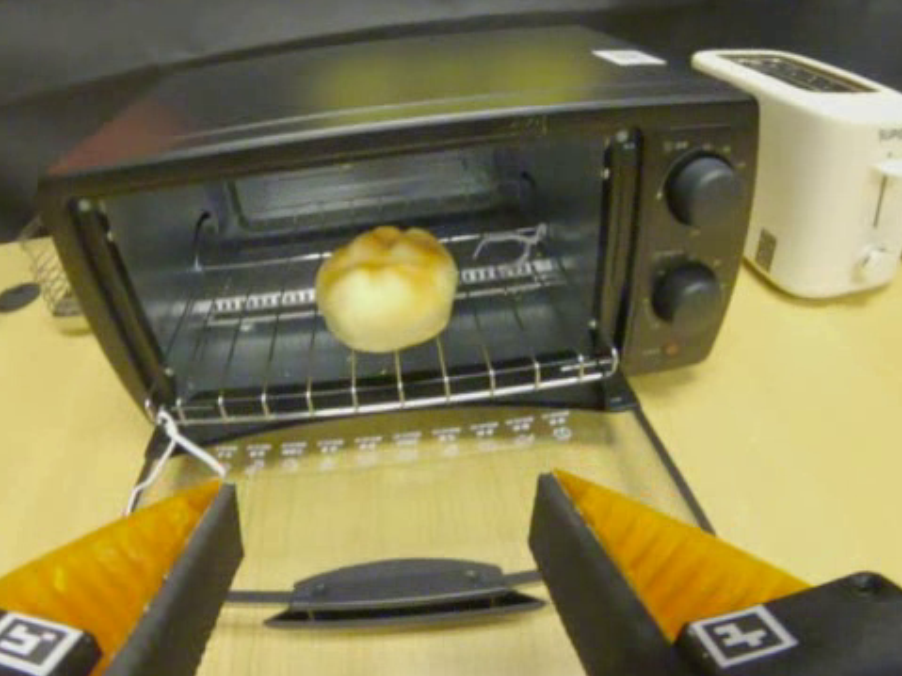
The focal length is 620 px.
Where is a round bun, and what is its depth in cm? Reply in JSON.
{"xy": [390, 275], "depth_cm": 27.3}
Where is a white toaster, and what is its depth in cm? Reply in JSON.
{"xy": [842, 149], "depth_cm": 30.2}
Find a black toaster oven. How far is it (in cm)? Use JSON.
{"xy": [524, 140], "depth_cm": 24.3}
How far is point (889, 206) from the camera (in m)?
0.314
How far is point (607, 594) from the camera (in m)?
0.089
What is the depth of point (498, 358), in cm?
33.2
